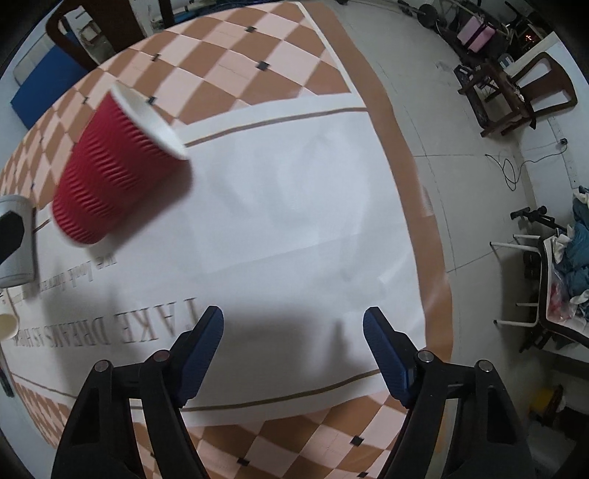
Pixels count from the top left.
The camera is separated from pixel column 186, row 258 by 0.142 m.
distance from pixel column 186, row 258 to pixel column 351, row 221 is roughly 0.115 m
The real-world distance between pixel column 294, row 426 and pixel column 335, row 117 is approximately 0.248 m.
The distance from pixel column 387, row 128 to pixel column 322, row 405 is 0.228 m.
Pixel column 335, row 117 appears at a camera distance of 0.152 m.
